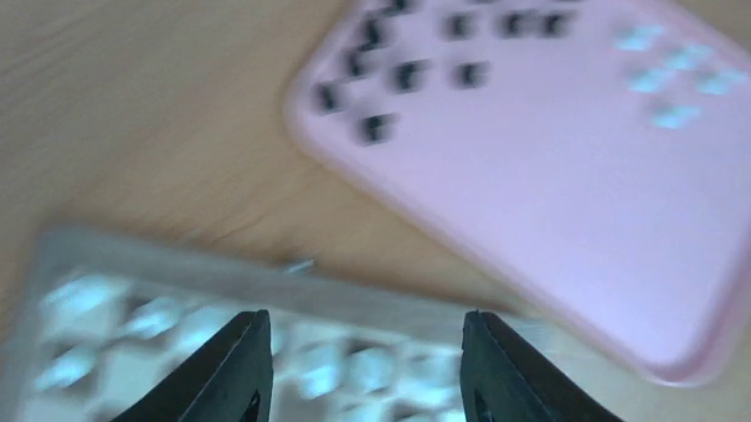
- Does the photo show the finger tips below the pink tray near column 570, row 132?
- Yes.
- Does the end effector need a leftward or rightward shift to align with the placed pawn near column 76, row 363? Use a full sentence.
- To center on the placed pawn near column 76, row 363, the arm must translate left.
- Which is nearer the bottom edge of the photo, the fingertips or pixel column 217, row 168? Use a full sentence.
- The fingertips are nearer the bottom of the photo than pixel column 217, row 168.
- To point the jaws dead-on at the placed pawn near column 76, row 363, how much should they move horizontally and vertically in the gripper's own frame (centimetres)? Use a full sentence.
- In the tool frame, pointing the fingers straight at the placed pawn near column 76, row 363 calls for a shift of 15 cm to the left and 13 cm down.
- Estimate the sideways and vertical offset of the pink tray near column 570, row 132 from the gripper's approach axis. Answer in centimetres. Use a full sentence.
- The sideways and vertical offset from the gripper's axis to the pink tray near column 570, row 132 is 13 cm to the right and 4 cm down.
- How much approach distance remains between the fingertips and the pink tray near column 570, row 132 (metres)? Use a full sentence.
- Moving straight along its axis, the tool tip reaches the level of the pink tray near column 570, row 132 after 0.23 m.
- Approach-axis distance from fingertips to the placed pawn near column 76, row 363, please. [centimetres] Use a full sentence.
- Depth-wise, along the approach, the placed pawn near column 76, row 363 lies in front of the fingers by 11 cm.
